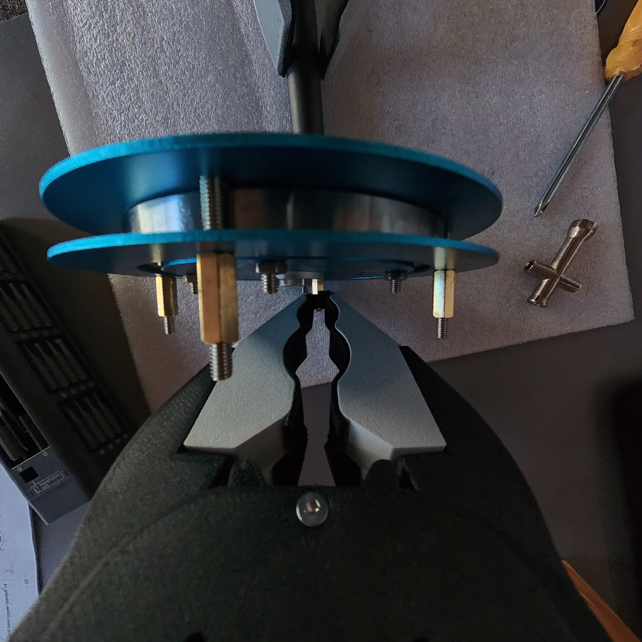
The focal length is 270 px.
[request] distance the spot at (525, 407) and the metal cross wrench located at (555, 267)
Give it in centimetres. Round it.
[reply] approximately 8 centimetres
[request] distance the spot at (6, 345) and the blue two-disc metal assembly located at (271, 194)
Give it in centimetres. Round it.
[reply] approximately 17 centimetres
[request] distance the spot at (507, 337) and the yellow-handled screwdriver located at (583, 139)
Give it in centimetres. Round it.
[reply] approximately 10 centimetres
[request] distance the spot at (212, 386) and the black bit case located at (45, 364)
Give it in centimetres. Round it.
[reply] approximately 13 centimetres
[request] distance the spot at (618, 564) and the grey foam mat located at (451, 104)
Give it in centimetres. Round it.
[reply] approximately 28 centimetres
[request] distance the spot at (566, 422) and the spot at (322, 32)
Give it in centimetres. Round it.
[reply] approximately 24 centimetres
